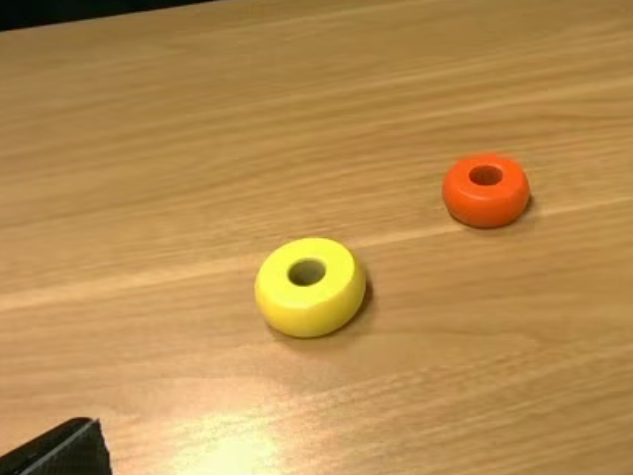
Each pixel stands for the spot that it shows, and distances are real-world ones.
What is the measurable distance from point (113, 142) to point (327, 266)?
0.696ft

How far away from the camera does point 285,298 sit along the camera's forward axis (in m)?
0.269

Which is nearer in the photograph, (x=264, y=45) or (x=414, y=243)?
(x=414, y=243)

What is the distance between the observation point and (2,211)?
38.6 centimetres

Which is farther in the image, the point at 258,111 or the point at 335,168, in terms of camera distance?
the point at 258,111

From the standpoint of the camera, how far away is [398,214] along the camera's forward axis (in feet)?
1.073

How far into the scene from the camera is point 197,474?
238 millimetres

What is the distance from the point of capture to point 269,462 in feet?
0.776

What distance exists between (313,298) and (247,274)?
5.7cm

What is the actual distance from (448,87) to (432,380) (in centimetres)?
23.3

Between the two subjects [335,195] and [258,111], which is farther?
[258,111]

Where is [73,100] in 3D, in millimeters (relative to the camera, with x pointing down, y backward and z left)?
(-99, -478, 174)

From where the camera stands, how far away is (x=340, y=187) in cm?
35.3

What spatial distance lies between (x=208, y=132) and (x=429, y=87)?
0.148m

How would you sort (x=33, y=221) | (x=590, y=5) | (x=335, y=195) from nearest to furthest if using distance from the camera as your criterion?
(x=335, y=195), (x=33, y=221), (x=590, y=5)

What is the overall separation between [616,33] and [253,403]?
37.5cm

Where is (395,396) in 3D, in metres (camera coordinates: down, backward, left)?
(0.063, -0.247, -0.031)

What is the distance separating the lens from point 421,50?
46.0 cm

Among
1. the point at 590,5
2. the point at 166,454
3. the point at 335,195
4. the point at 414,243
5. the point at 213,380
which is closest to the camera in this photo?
the point at 166,454

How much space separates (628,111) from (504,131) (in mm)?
78

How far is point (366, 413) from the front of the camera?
0.801 feet

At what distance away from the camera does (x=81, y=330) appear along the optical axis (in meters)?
0.304

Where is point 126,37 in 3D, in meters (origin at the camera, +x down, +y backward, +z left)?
(-0.167, -0.549, 0.158)
